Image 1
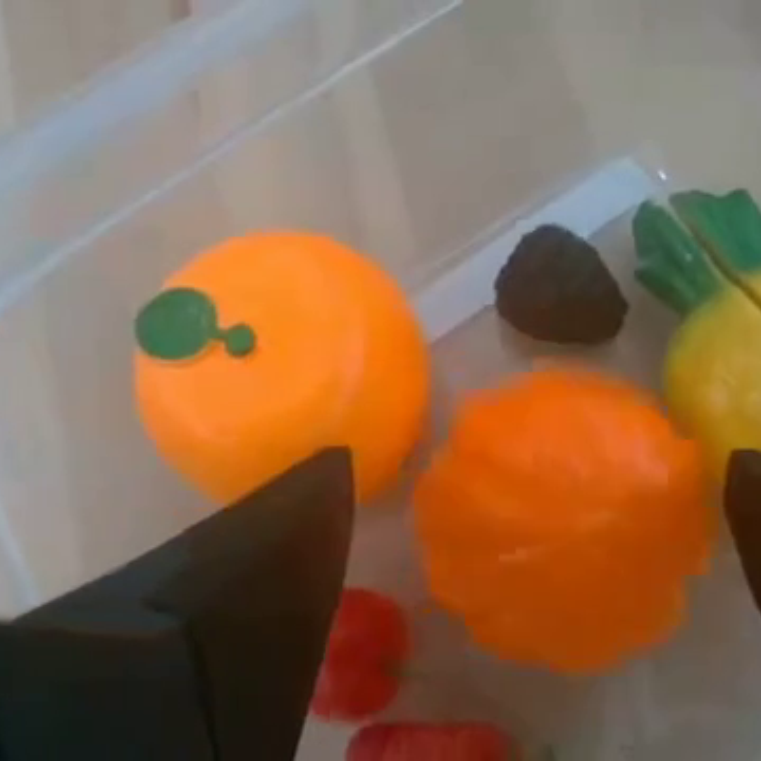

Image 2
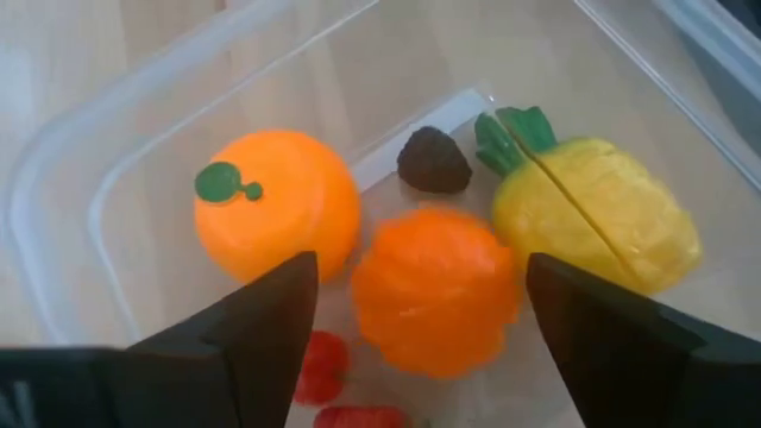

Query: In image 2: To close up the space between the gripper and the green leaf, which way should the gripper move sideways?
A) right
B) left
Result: B) left
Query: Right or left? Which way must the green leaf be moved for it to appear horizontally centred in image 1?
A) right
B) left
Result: A) right
